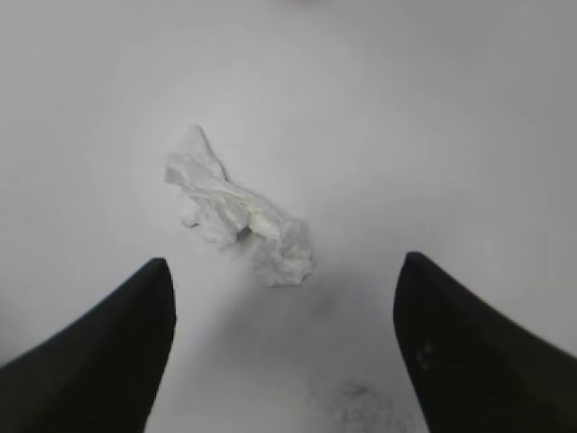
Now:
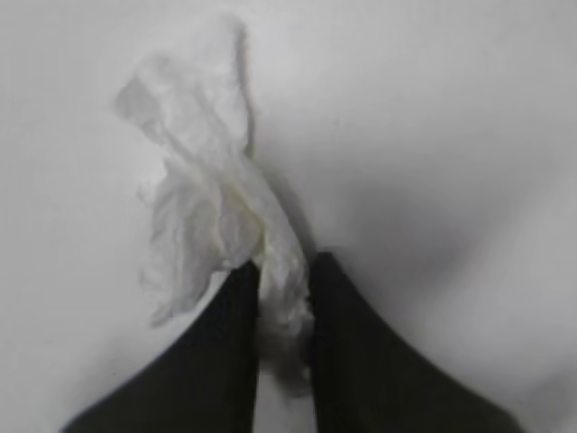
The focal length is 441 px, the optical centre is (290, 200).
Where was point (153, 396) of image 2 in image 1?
on the gripper
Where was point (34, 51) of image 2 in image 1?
[115, 117]
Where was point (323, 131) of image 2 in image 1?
[270, 146]
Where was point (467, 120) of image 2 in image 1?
[342, 135]
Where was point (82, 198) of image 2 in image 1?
[141, 194]
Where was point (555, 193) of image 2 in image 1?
[393, 168]
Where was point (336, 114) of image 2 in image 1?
[276, 137]
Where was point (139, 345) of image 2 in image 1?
[176, 278]
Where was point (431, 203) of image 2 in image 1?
[331, 179]
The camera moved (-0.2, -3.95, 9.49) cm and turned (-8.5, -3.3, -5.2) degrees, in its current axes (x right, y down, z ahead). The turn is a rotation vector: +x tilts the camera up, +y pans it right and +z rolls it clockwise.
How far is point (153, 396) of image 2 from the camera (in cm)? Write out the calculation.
Match in image 1: it moves with the camera, so can't triangulate
Depth by eye: about 6.3 cm
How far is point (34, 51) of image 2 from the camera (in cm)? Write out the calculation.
Match in image 1: (115, 117)
Lens distortion: small
Corrected for the turn = (115, 117) rotated by (8.5, 3.3, 5.2) degrees = (148, 34)
Disparity in x = 148 - 34 = 114 px
Pixels from centre = 148 - 290 = -142 px
Depth = (focal length * move right - pixels from centre * move ahead) / disparity = (441 * (-0.2) - (-142) * 9.49) / 114 = (-88.2 - (-1347.58)) / 114 = 1259.38 / 114 = 11.0 cm
